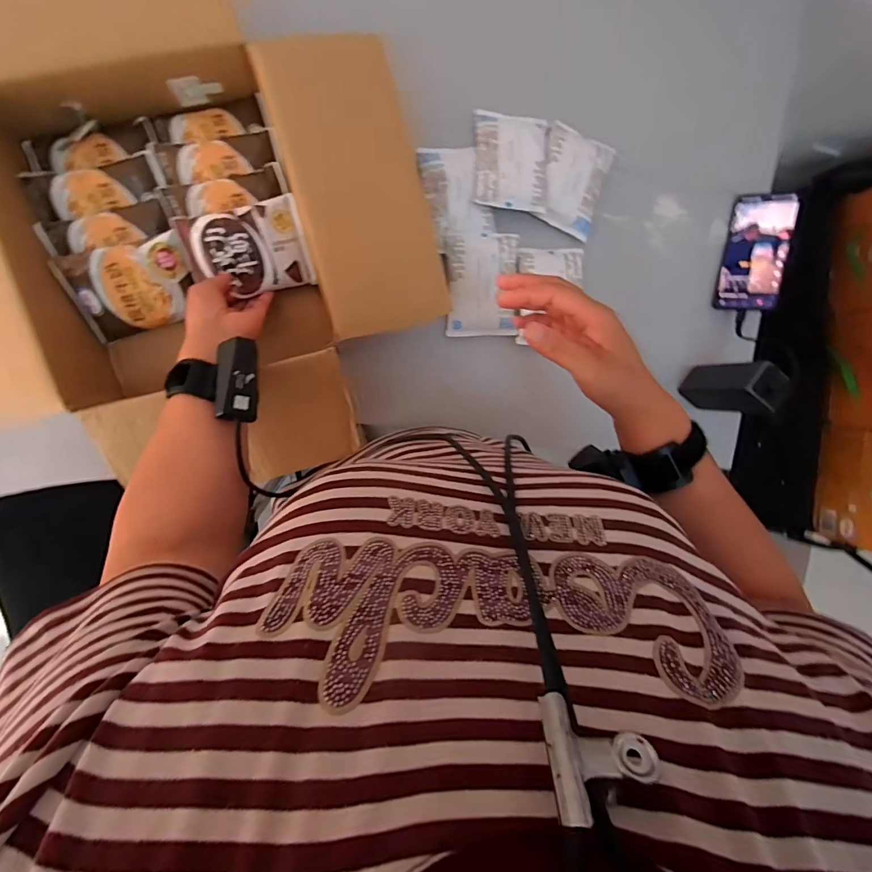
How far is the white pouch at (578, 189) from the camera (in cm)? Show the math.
Edge pixels: (584, 136), (554, 228)
Real span across the line of sight ≈ 13.2 cm
Apparent span = √((584 − 554)² + (228 − 136)²) = 97 px
Focal length ≈ 440 px
Distance from the camera = focal length × real span / apparent span = 440 × 13.2 / 97 = 59.9 cm
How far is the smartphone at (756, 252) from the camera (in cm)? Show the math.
Edge pixels: (769, 194), (743, 311)
Real span across the line of sight ≈ 17.4 cm
Apparent span = √((769 − 743)² + (311 − 194)²) = 120 px
Distance from the camera = focal length × real span / apparent span = 440 × 17.4 / 120 = 63.8 cm
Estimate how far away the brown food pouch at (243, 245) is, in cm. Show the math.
Edge pixels: (188, 259), (303, 235)
Real span across the line of sight ≈ 13.8 cm
Apparent span = √((303 − 188)² + (259 − 235)²) = 117 px
Distance from the camera = focal length × real span / apparent span = 440 × 13.8 / 117 = 51.9 cm
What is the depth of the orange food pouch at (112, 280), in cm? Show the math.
Edge pixels: (72, 301), (190, 272)
Real span across the line of sight ≈ 13.8 cm
Apparent span = √((190 − 72)² + (301 − 272)²) = 122 px
Distance from the camera = focal length × real span / apparent span = 440 × 13.8 / 122 = 49.8 cm
